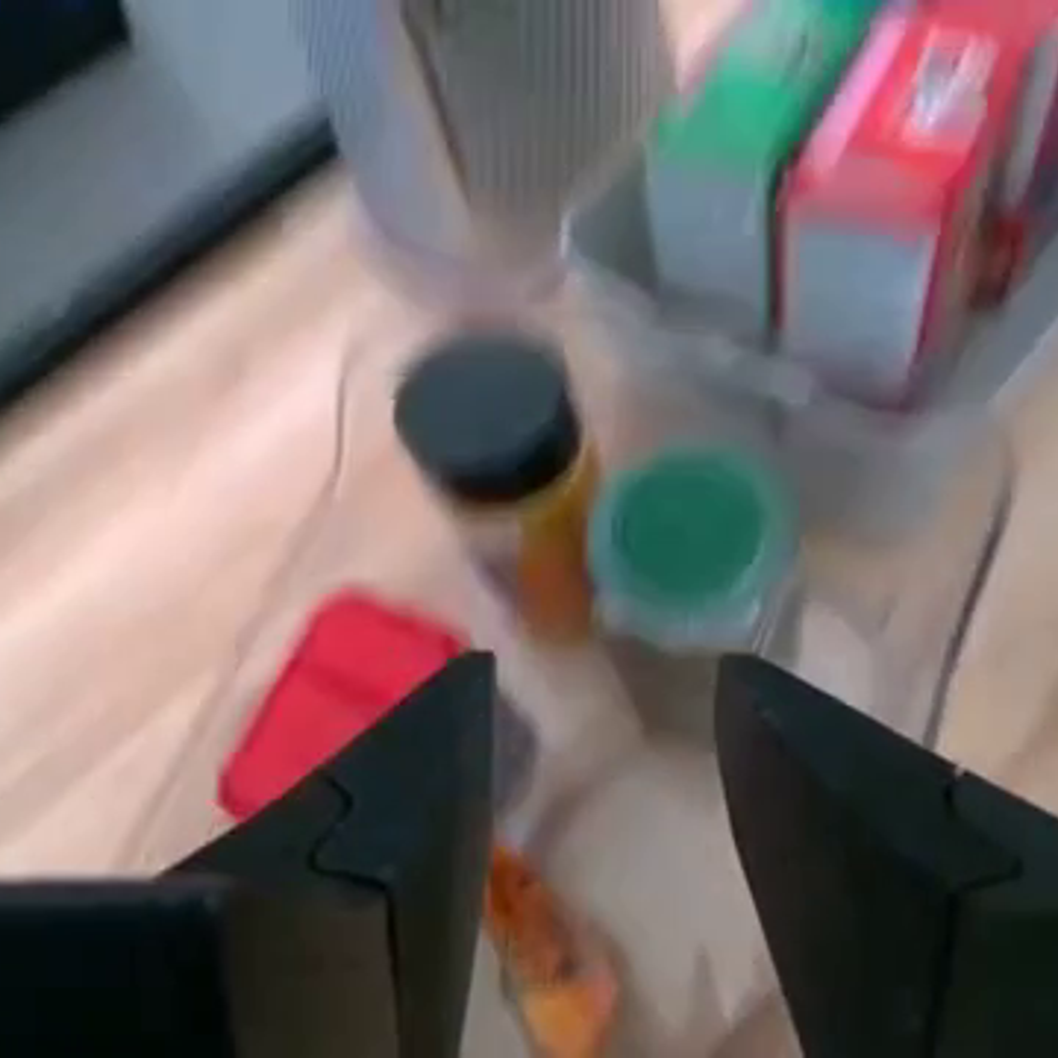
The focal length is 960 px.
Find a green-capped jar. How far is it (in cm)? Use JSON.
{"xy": [692, 530], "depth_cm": 21.3}
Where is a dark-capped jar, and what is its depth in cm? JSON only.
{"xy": [495, 442], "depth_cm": 23.0}
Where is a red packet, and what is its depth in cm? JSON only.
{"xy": [342, 683], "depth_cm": 24.1}
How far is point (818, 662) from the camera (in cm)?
30.3
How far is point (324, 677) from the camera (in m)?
0.243
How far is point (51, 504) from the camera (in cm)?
40.3
